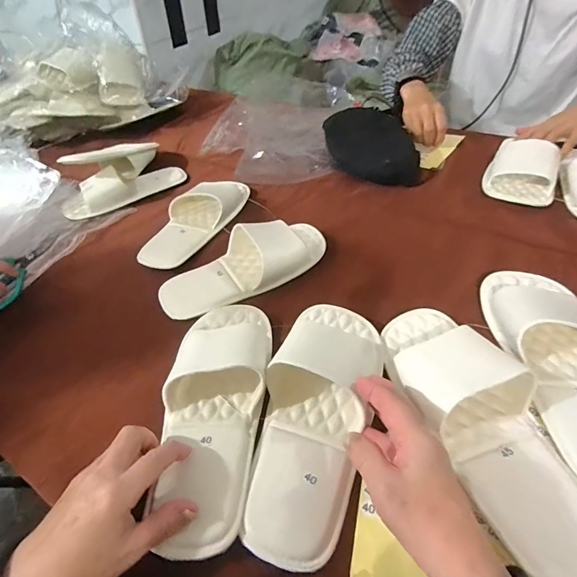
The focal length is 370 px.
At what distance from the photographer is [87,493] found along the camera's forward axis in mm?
260

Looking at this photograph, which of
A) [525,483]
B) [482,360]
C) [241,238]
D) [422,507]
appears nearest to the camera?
[422,507]

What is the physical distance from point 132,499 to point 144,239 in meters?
0.430

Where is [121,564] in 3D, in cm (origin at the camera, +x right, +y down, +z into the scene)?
(-11.9, 19.7, 25.0)

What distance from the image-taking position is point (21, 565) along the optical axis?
0.775 ft

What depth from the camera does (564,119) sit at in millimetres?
737

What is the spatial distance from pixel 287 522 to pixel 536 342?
328 mm

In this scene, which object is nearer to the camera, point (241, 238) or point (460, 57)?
point (241, 238)

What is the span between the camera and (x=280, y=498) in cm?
30.6

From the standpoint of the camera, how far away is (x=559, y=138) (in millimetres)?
719

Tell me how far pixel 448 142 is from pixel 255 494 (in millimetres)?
781

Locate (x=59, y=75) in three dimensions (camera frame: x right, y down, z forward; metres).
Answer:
(-0.543, -0.502, 0.835)

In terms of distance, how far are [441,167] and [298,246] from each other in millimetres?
389

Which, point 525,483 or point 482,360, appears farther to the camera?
point 482,360

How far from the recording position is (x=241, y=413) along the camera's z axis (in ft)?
1.185

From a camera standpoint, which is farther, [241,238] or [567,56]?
[567,56]

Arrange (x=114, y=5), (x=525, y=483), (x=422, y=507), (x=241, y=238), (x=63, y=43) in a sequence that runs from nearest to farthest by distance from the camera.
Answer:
(x=422, y=507)
(x=525, y=483)
(x=241, y=238)
(x=63, y=43)
(x=114, y=5)

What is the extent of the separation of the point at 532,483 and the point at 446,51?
0.992m

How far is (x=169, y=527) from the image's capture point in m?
0.269

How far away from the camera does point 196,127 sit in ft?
3.105

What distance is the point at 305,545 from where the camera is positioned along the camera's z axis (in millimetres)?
284

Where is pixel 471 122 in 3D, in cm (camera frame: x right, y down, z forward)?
(47.0, -43.0, 100.1)

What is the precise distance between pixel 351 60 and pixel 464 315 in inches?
95.21
